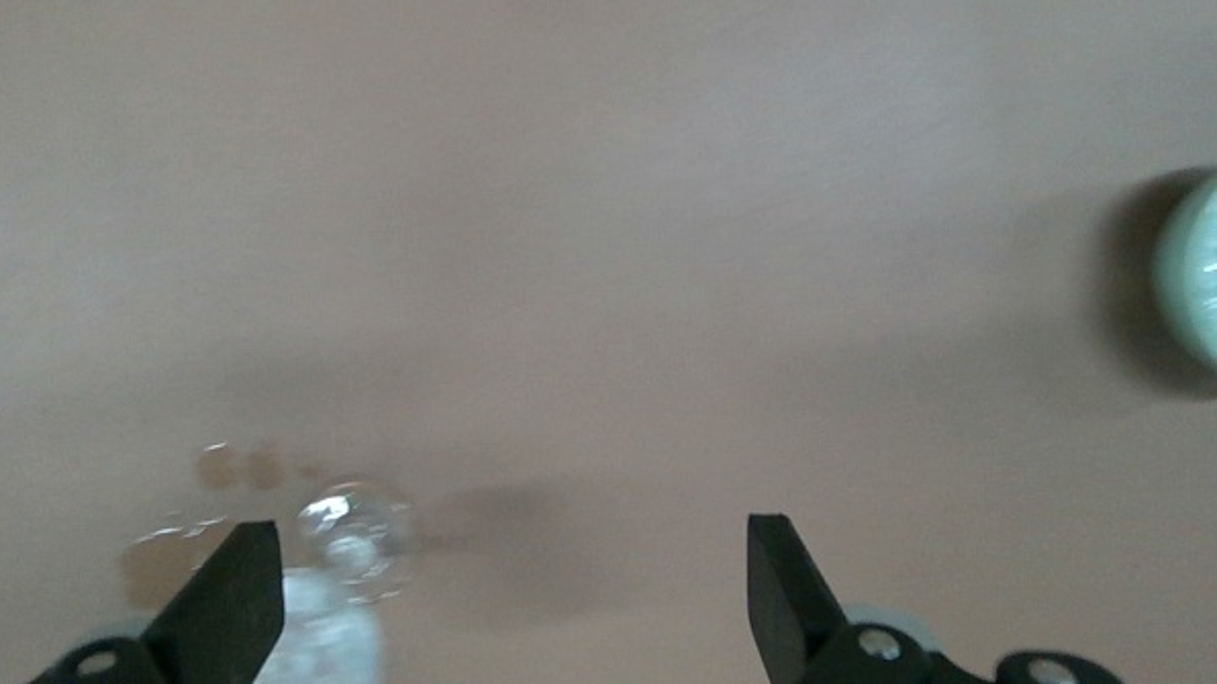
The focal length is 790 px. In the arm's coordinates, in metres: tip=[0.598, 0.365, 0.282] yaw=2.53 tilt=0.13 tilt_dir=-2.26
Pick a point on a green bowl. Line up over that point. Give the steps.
Green bowl: at (1187, 246)
Going straight down, the gripper lands at: (540, 356)
Gap right in the picture ≈ 0.336 m
Gap up in the picture ≈ 0.056 m
Picture right, in the arm's axes = (cos(yaw), sin(yaw)) = (cos(2.53), sin(2.53)) = (-0.819, 0.574)
Picture up, in the arm's axes = (-sin(yaw), cos(yaw)) = (-0.574, -0.819)
Move = gap right · picture right + gap up · picture up = 0.336 · (-0.819, 0.574) + 0.056 · (-0.574, -0.819) = (-0.307, 0.147) m
Target = tip + move = (0.598, 0.365) + (-0.307, 0.147) = (0.291, 0.512) m
Length of the move = √((-0.307)² + 0.147²) = 0.340 m
Lined up to begin with (within 0.02 m)? 0.340 ≥ 0.02, so no
